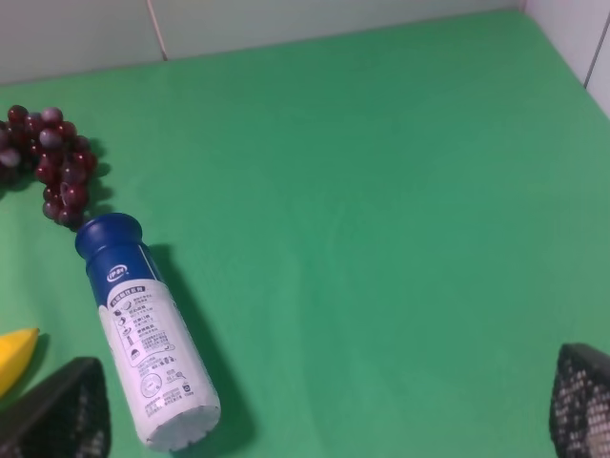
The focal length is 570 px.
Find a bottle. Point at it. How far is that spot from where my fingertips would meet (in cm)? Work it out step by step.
Where the fingertips would meet: pixel (325, 380), depth ≈ 12.0 cm
Bottle: pixel (145, 337), depth ≈ 35.3 cm
Forward = object depth - fingertip depth = 35.3 - 12.0 = 23.3 cm
Right of the fingertips ≈ -10.1 cm
Down from the fingertips ≈ 3.3 cm
Distance = √(forward² + right² + down²) = √(23.3² + (-10.1)² + 3.3²) = 25.6 cm
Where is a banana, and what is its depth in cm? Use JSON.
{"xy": [14, 358], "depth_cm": 38.0}
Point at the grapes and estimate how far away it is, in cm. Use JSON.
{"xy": [50, 162], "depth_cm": 47.9}
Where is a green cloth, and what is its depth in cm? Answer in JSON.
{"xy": [381, 238], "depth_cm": 44.5}
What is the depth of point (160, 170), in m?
0.511
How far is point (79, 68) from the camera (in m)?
0.601
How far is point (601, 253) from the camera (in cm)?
41.9
